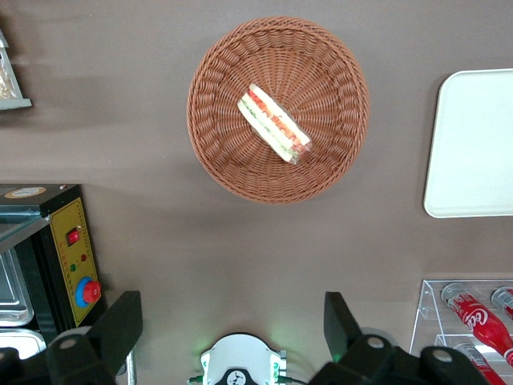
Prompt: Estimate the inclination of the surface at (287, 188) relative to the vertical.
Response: 35°

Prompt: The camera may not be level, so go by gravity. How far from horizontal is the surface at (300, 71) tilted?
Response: 5°

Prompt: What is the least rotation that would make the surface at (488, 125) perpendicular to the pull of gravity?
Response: 0°

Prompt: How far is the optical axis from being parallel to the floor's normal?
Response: 19°

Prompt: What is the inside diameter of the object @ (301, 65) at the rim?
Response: 11 in

